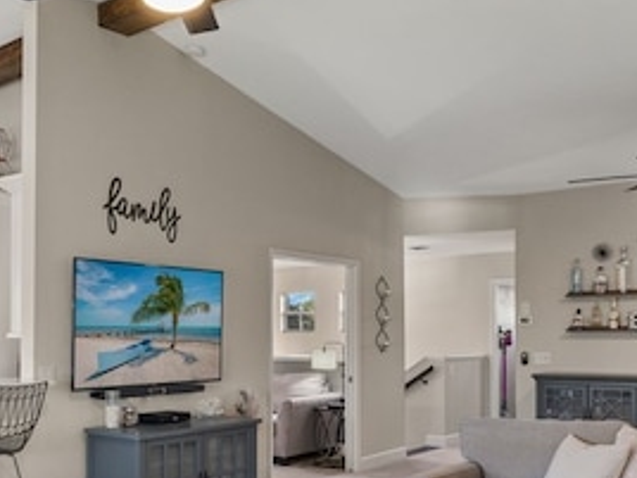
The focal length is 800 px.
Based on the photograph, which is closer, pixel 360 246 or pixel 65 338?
pixel 65 338

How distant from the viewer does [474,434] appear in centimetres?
452

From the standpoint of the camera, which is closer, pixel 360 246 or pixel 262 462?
pixel 262 462

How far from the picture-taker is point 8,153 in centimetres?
521

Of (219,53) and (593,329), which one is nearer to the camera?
(219,53)

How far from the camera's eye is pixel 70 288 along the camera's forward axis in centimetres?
476

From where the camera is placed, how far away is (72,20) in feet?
16.2

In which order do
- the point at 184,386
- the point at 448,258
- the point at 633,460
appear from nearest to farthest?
1. the point at 633,460
2. the point at 184,386
3. the point at 448,258

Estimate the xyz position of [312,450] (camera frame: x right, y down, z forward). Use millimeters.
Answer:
(-68, 2153, 8078)

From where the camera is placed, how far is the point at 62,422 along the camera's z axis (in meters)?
4.64

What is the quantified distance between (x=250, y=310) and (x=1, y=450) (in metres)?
2.77

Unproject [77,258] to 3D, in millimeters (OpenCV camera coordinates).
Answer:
(-1492, 112, 4823)

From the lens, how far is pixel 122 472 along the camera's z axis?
4.58 meters

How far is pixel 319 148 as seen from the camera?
724 centimetres

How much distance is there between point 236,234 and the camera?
619 centimetres

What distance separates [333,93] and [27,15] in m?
2.37

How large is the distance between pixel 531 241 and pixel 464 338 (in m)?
3.09

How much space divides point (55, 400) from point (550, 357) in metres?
5.10

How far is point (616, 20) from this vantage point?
510 centimetres

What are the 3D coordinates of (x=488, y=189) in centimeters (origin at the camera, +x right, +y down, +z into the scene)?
(157, -44, 819)

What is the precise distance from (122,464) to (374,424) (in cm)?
365

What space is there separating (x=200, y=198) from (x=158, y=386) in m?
1.42

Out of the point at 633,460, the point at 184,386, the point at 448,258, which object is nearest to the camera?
the point at 633,460
